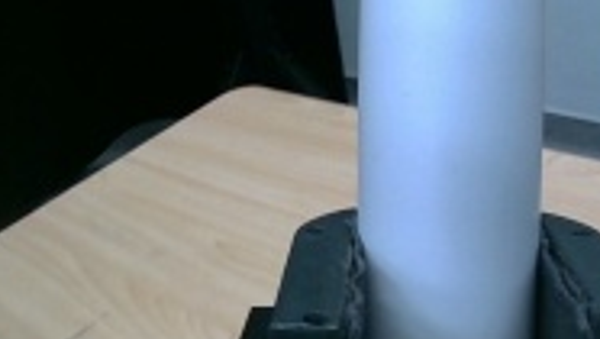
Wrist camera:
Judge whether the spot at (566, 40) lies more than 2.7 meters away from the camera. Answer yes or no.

no

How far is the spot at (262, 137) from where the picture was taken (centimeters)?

57

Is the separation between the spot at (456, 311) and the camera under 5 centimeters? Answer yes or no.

no

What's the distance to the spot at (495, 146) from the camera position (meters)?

0.08

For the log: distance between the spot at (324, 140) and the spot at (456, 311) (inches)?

18

